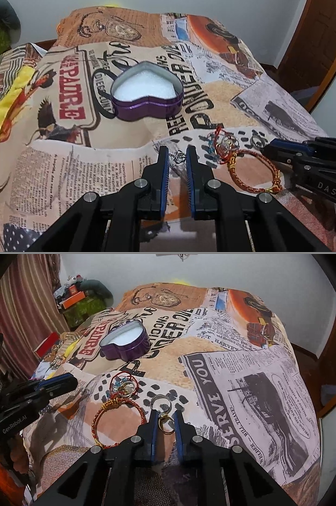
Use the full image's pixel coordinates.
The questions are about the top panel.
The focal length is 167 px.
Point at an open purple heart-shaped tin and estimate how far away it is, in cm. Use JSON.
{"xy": [147, 97], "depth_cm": 20.7}
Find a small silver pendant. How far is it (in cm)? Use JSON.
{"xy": [179, 157], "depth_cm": 16.1}
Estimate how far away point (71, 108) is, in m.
0.200
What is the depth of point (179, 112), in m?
0.237
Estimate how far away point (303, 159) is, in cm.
12.2
